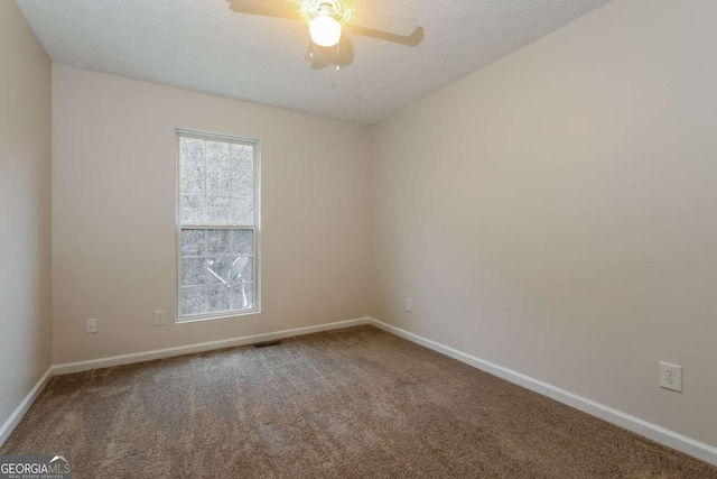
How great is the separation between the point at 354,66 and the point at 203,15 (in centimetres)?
110

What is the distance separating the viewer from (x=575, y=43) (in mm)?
2115

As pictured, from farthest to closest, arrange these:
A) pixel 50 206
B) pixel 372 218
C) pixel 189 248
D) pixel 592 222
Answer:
pixel 372 218 > pixel 189 248 > pixel 50 206 > pixel 592 222

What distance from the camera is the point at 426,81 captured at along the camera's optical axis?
2.93m

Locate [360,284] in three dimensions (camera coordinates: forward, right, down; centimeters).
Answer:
(410, 2, 55)

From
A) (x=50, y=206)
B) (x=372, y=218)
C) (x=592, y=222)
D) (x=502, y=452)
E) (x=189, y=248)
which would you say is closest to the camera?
(x=502, y=452)

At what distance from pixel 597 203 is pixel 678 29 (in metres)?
0.93

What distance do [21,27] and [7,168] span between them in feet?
3.07

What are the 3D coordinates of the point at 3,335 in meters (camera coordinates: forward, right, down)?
(1.81, -1.92, 0.52)

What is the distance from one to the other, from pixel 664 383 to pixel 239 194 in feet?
11.5

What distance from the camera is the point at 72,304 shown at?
2682 millimetres

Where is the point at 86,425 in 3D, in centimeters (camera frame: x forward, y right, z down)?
(193, -157, 108)

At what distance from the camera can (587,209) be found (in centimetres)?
208

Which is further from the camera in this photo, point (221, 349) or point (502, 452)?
point (221, 349)

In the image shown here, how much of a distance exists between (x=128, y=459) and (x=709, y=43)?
11.5 ft

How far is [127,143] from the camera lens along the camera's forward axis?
2854mm

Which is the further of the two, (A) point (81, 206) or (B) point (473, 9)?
(A) point (81, 206)

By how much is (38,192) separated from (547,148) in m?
3.55

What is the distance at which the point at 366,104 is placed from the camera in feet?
11.3

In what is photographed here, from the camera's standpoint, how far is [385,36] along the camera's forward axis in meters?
2.04

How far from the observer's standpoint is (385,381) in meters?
2.53

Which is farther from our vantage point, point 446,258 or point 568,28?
point 446,258

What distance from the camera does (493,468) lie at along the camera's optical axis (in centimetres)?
160
